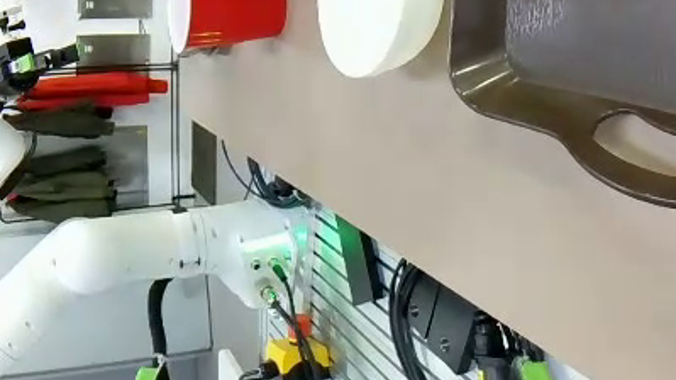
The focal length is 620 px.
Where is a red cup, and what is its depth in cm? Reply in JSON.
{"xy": [217, 4], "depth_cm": 56.1}
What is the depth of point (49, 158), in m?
3.737
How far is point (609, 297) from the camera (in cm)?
28.3
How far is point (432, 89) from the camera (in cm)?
40.2
